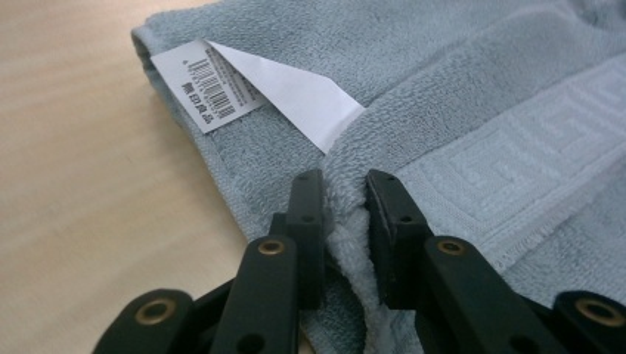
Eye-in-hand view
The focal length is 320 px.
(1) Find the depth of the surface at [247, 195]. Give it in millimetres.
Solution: 106 mm.
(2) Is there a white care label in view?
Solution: Yes.
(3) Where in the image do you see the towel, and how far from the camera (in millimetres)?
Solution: [256, 146], 121 mm
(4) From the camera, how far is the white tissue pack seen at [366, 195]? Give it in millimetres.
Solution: I don't see any white tissue pack in this image.
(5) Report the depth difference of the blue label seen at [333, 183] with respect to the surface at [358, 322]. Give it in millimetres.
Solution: I don't see a blue label.
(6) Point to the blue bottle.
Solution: I don't see the blue bottle anywhere in the frame.
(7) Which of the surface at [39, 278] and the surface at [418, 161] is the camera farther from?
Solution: The surface at [418, 161].
